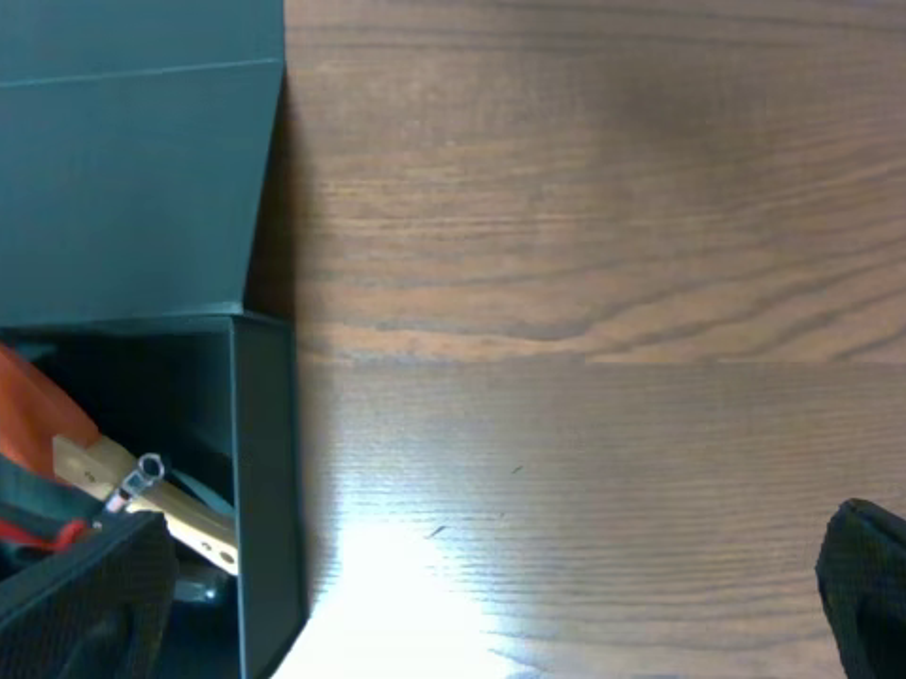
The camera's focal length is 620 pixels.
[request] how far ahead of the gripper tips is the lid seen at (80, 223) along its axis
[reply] 247 mm
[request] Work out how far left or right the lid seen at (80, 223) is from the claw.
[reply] 204 mm left
